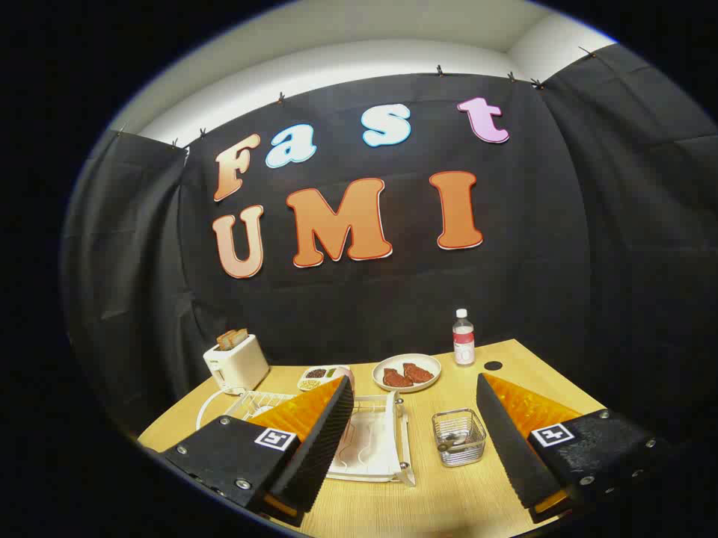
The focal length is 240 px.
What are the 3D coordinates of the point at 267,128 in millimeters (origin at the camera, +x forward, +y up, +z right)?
(819, 668, -427)

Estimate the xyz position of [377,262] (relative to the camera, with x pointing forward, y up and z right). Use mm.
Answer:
(779, 23, 57)

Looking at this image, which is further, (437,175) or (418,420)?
(437,175)

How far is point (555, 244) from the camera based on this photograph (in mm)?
631

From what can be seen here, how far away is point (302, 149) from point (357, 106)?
280 mm

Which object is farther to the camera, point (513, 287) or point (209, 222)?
point (209, 222)

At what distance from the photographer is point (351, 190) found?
770mm

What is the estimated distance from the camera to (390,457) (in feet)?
0.983

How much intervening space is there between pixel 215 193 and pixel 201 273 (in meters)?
0.395

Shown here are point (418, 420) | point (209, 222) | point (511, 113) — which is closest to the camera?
point (418, 420)

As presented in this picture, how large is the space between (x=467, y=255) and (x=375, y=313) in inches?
14.74

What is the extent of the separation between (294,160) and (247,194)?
9.22 inches

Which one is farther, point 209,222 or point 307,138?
point 209,222

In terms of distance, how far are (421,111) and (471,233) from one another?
55.9cm

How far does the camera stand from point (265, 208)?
837 millimetres

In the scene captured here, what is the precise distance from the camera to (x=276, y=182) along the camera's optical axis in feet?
2.697

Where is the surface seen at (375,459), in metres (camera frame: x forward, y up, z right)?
(0.303, -0.381, 0.003)

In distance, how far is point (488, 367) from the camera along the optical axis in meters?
0.537

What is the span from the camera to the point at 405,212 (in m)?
0.747

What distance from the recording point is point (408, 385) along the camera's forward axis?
0.534 metres

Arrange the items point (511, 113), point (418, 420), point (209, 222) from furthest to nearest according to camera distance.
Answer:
point (209, 222), point (511, 113), point (418, 420)

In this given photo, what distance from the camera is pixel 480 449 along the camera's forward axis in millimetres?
224

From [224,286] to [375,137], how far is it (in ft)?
2.811
